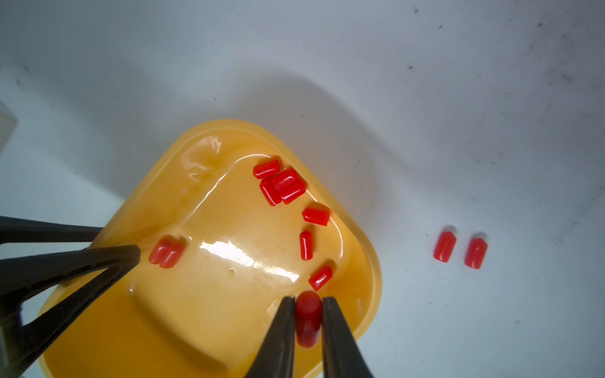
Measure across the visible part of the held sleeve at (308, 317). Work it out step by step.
Physical size ~ 2.2 cm
Endpoints: (308, 291), (308, 347)
Size in the image = 347 - 291 = 56 px
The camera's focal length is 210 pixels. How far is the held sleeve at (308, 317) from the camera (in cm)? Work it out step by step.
Depth = focal length * physical size / size in the image = 210 * 2.2 / 56 = 8.3 cm
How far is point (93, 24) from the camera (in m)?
0.18
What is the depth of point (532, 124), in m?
0.17
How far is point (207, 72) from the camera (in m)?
0.18
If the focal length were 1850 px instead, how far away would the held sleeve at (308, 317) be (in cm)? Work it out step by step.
Depth = focal length * physical size / size in the image = 1850 * 2.2 / 56 = 72.7 cm
